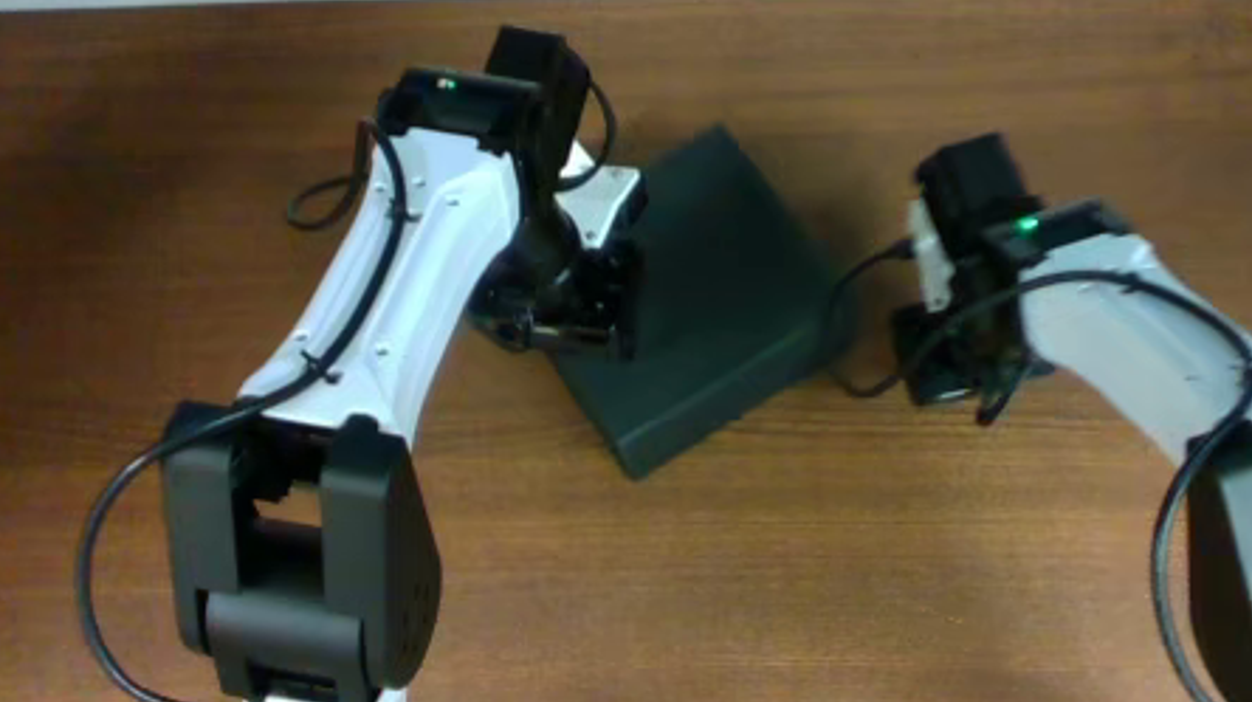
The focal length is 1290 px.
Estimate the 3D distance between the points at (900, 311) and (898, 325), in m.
0.010
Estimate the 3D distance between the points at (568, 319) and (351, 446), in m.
0.298
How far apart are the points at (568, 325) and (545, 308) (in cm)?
1.8
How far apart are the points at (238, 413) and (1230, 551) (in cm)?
38.8
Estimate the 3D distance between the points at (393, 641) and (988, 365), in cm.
43.1
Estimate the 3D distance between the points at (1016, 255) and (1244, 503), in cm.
21.4
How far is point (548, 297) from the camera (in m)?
0.759
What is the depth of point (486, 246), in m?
0.618
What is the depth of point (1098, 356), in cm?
62.4
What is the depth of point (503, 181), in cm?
61.1
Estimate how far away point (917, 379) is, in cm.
84.8
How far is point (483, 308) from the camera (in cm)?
79.7
